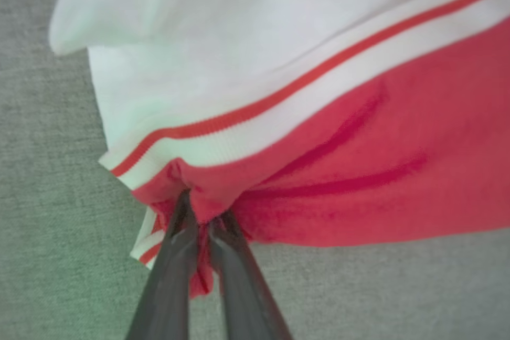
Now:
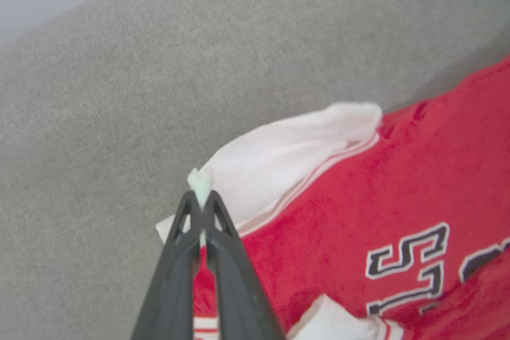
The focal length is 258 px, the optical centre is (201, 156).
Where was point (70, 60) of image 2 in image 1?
out of view
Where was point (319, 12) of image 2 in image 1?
out of view
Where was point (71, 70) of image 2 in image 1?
out of view
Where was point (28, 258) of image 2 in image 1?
out of view
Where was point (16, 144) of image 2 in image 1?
out of view
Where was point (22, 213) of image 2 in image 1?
out of view
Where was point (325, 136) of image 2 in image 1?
out of view
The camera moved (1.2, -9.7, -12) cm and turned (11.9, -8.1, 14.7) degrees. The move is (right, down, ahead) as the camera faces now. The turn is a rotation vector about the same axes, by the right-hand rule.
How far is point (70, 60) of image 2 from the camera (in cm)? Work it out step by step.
Same point in image 1: out of view, so can't triangulate
Depth by eye ≈ 25.8 cm
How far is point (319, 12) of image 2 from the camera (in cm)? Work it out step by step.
Same point in image 1: out of view, so can't triangulate
Depth by eye ≈ 24.1 cm
